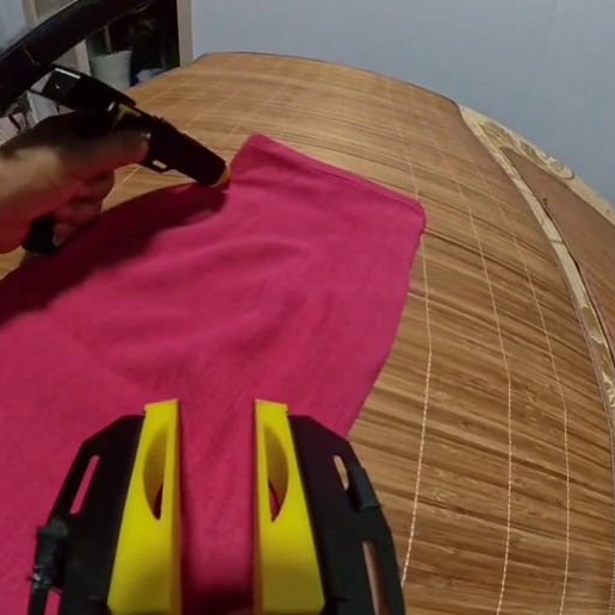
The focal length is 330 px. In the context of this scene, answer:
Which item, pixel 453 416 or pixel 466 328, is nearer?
pixel 453 416

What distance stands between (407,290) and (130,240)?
256mm

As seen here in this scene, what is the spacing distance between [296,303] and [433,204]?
316 millimetres

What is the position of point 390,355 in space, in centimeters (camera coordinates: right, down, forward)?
(6.7, 3.5, 26.7)

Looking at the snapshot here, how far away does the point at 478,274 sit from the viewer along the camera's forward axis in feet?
1.252

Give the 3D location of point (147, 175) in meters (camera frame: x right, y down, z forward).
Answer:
(-0.193, -0.185, 0.401)

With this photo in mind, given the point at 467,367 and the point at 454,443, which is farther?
the point at 467,367

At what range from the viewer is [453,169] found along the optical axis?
1.997ft

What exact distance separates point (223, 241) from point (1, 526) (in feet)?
0.924

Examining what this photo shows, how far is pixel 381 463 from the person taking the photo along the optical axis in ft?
0.669

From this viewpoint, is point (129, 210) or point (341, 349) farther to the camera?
point (129, 210)

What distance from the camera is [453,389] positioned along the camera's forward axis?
0.260 meters

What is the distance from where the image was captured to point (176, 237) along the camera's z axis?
0.292 metres

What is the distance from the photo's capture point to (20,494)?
4.86 inches

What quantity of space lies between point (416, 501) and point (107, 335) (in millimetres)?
246

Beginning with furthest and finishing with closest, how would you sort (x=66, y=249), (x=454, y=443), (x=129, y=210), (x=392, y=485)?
1. (x=129, y=210)
2. (x=66, y=249)
3. (x=454, y=443)
4. (x=392, y=485)

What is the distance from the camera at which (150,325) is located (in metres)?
0.225

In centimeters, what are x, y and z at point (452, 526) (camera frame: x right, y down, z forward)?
(10.7, 13.3, 18.4)

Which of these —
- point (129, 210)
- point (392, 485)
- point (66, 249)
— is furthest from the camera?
point (129, 210)

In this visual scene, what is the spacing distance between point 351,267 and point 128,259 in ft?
0.642

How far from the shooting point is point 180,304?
244mm

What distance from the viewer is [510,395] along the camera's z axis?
0.896 feet

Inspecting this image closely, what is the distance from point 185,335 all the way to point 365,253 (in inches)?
7.53
